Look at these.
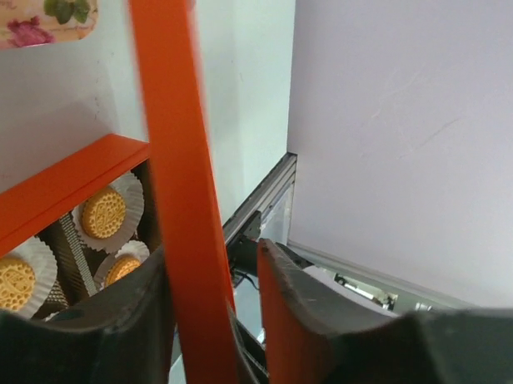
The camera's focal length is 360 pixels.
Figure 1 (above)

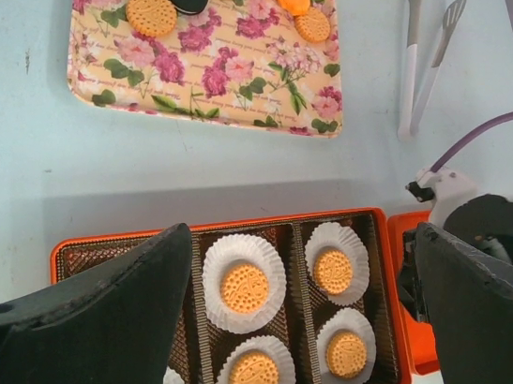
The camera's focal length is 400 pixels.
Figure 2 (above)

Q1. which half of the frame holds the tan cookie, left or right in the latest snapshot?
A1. right

